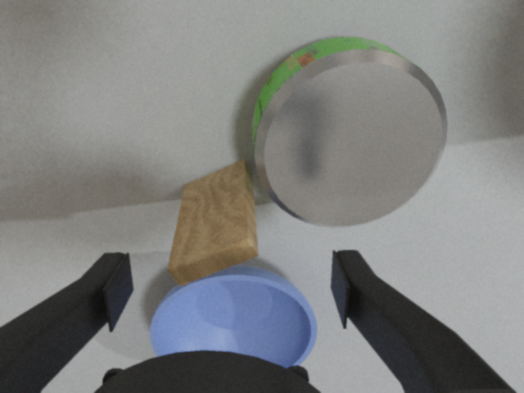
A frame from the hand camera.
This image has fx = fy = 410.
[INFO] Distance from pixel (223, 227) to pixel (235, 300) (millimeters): 108 mm
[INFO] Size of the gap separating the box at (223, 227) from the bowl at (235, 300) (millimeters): 33 mm
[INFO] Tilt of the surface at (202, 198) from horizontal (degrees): 90 degrees
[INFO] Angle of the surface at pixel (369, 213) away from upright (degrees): 90 degrees
